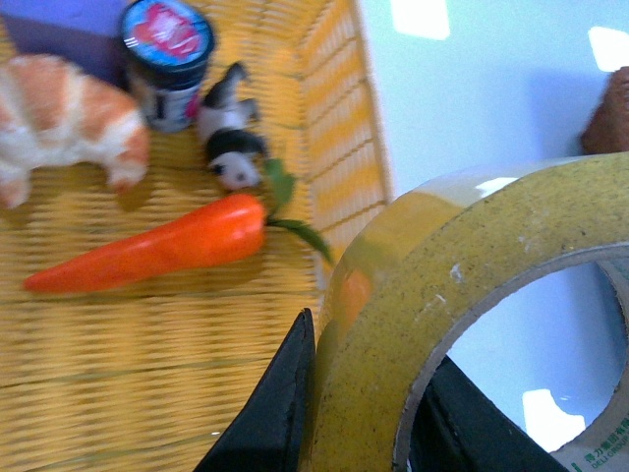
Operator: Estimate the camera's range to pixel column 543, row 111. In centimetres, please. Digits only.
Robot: 42.8
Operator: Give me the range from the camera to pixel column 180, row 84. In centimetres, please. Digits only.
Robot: 21.5
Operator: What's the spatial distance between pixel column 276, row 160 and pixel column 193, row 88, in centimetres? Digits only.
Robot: 7.0
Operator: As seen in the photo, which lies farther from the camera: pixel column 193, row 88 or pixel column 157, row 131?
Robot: pixel column 157, row 131
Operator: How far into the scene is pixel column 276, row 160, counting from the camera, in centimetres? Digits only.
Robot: 27.0
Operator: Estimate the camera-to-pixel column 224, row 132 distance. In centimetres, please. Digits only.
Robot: 25.4
